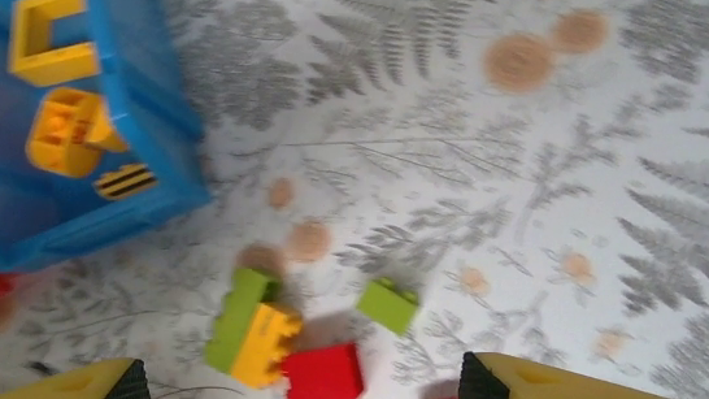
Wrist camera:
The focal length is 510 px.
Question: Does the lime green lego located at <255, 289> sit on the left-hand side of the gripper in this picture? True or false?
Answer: True.

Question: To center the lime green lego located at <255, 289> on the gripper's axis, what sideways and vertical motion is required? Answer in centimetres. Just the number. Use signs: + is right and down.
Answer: -2.5, 11.6

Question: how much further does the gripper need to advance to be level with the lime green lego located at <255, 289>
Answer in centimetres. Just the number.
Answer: 18.4

